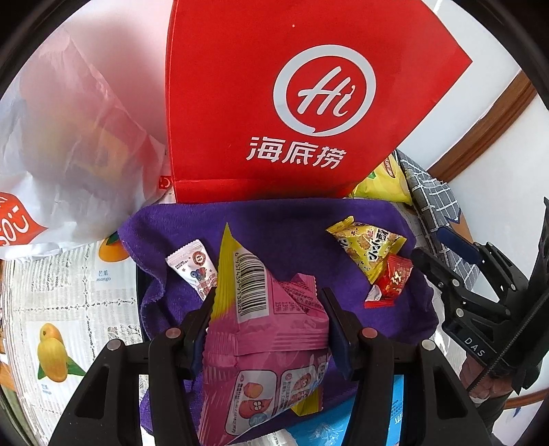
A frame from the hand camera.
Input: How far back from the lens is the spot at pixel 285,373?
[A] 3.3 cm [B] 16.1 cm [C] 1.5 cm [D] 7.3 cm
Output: [D]
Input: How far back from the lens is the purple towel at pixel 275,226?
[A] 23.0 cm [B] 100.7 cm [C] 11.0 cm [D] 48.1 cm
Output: [A]
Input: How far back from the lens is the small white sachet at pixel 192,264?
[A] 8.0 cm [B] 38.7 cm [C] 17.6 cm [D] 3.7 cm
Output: [C]
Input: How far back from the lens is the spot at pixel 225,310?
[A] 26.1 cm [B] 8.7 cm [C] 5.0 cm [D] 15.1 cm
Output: [B]
